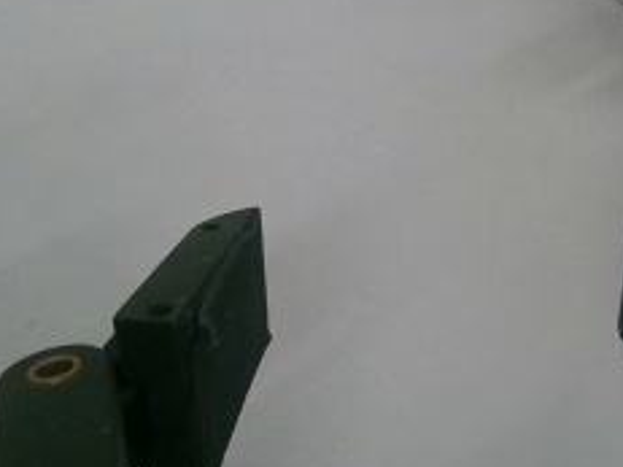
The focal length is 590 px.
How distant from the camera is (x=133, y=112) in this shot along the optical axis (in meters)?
0.194

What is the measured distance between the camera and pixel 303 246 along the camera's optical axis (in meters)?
0.187

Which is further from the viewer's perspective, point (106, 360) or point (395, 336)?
point (395, 336)

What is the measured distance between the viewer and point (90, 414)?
0.067m

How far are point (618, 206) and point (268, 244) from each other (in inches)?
6.28

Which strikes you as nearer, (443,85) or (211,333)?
(211,333)

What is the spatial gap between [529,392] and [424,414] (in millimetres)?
40

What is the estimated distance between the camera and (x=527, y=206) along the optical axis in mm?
225

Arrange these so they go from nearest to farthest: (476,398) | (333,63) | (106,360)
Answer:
(106,360) < (476,398) < (333,63)

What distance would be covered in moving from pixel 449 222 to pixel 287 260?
0.212 ft

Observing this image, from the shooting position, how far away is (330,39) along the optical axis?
0.239 metres

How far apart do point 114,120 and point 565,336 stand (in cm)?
16.7

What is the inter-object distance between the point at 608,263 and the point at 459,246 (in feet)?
0.228

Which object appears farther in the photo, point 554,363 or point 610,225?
point 610,225

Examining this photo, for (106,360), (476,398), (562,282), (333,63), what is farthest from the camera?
(333,63)

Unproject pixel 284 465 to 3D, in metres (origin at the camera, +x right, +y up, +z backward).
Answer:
(-0.007, -0.060, -0.152)

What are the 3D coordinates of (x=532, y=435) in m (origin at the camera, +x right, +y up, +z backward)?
(0.070, -0.064, -0.176)

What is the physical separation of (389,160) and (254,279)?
0.123m

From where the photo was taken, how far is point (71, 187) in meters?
0.175

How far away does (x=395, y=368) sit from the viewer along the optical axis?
175 mm

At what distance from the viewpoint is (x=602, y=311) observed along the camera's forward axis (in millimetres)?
210

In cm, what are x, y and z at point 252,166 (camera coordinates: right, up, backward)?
(-1.9, 2.2, -19.7)

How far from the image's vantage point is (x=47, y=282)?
0.525 ft
